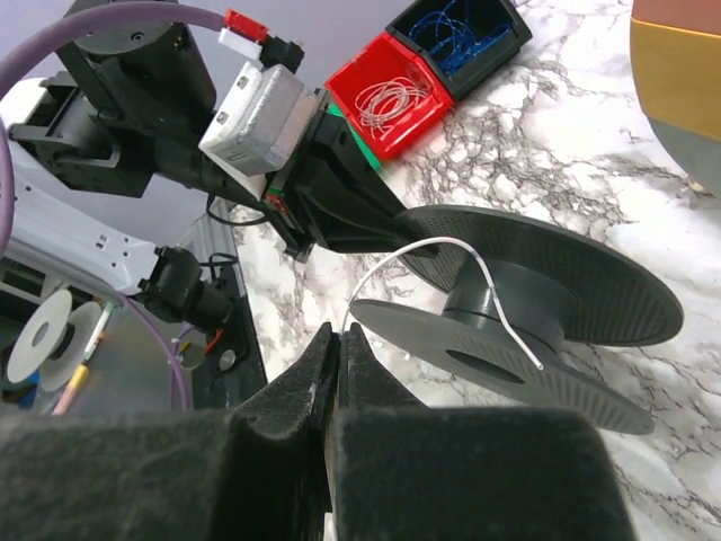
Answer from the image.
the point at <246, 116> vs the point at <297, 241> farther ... the point at <297, 241>
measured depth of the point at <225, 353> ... 62.1 cm
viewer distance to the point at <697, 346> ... 31.9 cm
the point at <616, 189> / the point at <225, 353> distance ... 51.7 cm
